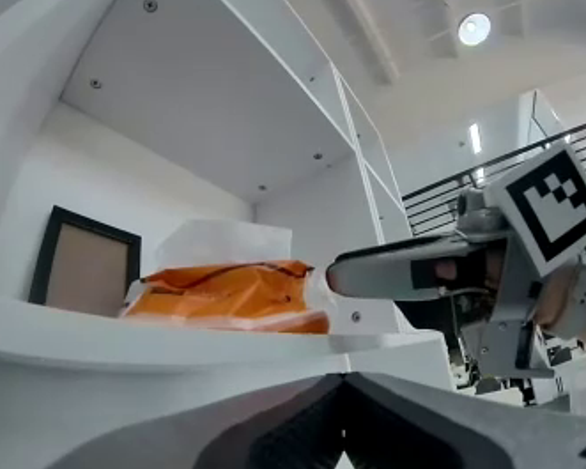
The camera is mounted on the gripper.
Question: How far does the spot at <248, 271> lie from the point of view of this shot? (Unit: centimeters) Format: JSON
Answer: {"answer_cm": 20.5}

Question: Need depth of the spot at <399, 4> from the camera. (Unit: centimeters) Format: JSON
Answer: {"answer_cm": 364.9}

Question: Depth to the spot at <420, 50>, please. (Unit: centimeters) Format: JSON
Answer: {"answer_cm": 437.3}

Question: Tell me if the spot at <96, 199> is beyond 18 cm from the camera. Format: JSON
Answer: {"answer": true}

